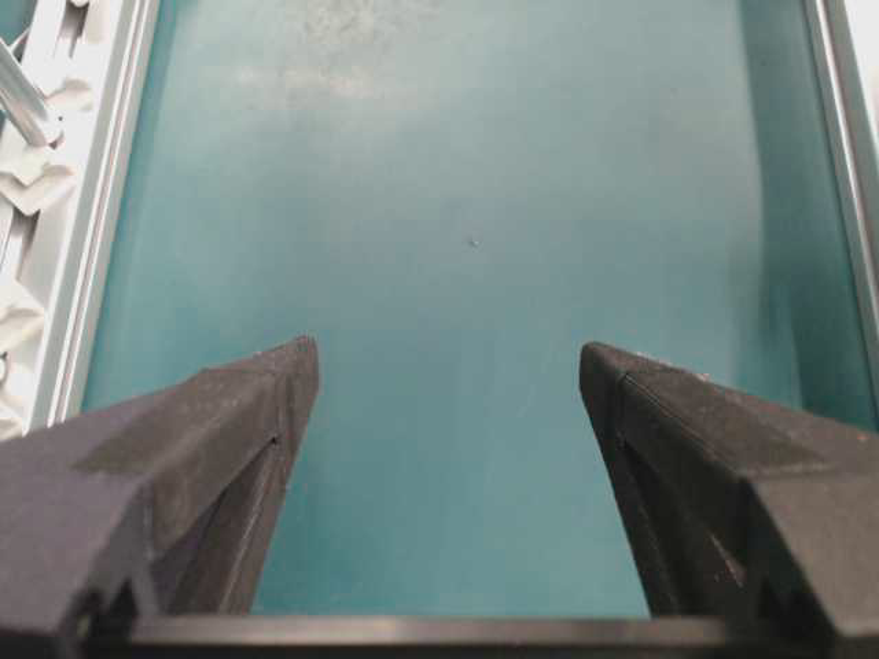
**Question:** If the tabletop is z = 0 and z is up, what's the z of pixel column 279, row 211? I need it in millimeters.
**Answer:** 0

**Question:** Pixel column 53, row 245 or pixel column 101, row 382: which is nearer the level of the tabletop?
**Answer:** pixel column 101, row 382

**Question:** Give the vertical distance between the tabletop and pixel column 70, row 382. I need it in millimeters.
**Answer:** 17

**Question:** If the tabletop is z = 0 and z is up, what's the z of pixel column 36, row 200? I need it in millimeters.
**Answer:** 35

